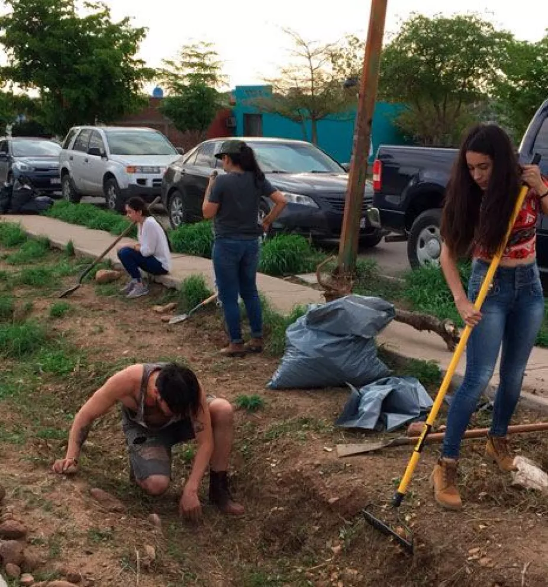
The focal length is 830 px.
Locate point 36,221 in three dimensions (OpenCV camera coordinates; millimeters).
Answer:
(-4197, -1280, 14742)

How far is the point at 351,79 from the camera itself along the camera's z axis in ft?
54.0

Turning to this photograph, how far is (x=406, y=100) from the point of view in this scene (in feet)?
107

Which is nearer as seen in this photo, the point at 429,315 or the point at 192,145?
the point at 429,315

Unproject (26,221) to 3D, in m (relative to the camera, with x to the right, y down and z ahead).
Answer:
(-4.37, -1.28, 14.76)

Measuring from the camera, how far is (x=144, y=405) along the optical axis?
174 inches

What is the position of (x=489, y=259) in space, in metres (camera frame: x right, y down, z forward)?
(0.99, -0.16, 3.85)

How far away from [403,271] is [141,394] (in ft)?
19.5

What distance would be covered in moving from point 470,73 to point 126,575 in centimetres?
2935

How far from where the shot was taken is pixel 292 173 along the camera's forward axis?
11727mm

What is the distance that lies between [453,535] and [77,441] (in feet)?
6.48

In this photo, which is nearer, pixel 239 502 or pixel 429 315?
pixel 239 502

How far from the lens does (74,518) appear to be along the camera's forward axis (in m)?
3.95

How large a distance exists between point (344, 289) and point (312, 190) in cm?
432

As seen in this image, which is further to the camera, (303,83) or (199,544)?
(303,83)

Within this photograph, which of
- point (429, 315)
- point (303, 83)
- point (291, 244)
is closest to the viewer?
point (429, 315)

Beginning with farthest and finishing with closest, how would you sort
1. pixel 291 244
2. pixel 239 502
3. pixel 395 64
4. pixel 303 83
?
1. pixel 303 83
2. pixel 395 64
3. pixel 291 244
4. pixel 239 502

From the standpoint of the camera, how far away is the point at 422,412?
510 centimetres

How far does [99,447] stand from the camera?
18.2ft

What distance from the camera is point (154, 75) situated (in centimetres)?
2853

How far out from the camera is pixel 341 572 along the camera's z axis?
4016mm

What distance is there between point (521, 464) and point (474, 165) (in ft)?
5.11

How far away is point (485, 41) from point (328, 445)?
27.6 m
